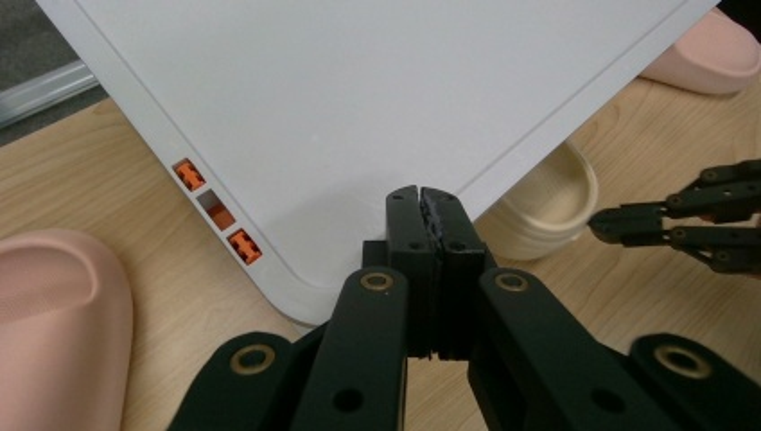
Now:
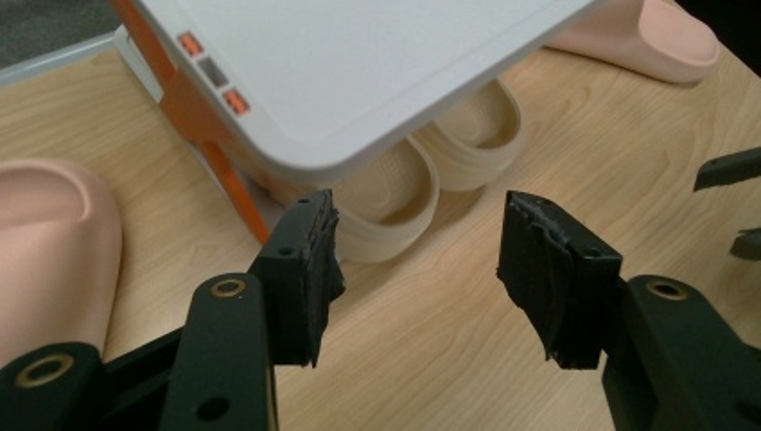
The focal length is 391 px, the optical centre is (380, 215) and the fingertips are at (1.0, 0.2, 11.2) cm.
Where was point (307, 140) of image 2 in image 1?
[325, 283]
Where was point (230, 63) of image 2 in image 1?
[236, 195]
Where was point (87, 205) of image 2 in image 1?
[94, 283]
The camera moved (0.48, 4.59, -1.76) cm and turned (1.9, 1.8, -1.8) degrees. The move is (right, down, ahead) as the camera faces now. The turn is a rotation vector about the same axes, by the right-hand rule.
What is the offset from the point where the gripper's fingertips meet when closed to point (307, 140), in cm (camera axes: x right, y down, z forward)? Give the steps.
Match in image 1: (325, 283)
Lens distortion: small
With the camera's turn undone = (325, 283) rotated by (-1.9, -1.8, 1.8) degrees = (310, 295)
Disparity in y = 295 - 140 = 155 px
Pixels from centre = 295 - 215 = 80 px
Depth = (focal length × move down - pixels from centre × move ahead) / disparity = (391 × 4.59 - 80 × (-1.76)) / 155 = (1794.69 - (-140.8)) / 155 = 1935.49 / 155 = 12.5 cm
Right of the camera = (x - centre x) × depth / focal length = (307 - 380) × 12.5 / 391 = -2.3 cm
Down from the camera = (y - centre y) × depth / focal length = (140 - 215) × 12.5 / 391 = -2.4 cm
From the fingertips = (right, down, depth) - fingertips = (-2.3, -2.4, 12.5) - (1.0, 0.2, 11.2) = (-3.3, -2.6, 1.3) cm
Would the fingertips close on that exact spot? no
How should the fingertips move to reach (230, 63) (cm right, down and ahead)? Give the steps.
Match in image 1: (236, 195)
Lens distortion: small
With the camera's turn undone = (236, 195) rotated by (-1.9, -1.8, 1.8) degrees = (223, 203)
Disparity in y = 203 - 63 = 140 px
Pixels from centre = 203 - 215 = -12 px
Depth = (focal length × move down - pixels from centre × move ahead) / disparity = (391 × 4.59 - (-12) × (-1.76)) / 140 = (1794.69 - 21.12) / 140 = 1773.57 / 140 = 12.7 cm
Right of the camera = (x - centre x) × depth / focal length = (230 - 380) × 12.7 / 391 = -4.9 cm
Down from the camera = (y - centre y) × depth / focal length = (63 - 215) × 12.7 / 391 = -4.9 cm
From the fingertips = (right, down, depth) - fingertips = (-4.9, -4.9, 12.7) - (1.0, 0.2, 11.2) = (-5.9, -5.1, 1.5) cm
Would the fingertips close on that exact spot? no
